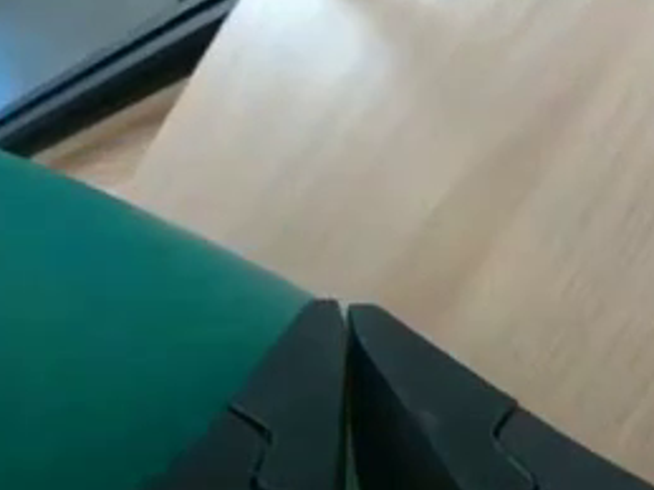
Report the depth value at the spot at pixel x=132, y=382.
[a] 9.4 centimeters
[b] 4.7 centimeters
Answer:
[a]
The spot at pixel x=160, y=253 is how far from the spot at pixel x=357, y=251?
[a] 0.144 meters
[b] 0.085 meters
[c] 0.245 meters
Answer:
[b]
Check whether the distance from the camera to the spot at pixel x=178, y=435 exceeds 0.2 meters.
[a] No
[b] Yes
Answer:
[a]
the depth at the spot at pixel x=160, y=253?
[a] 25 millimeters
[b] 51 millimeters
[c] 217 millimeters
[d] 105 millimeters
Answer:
[d]
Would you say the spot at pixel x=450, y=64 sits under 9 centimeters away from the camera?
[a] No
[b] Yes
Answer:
[a]
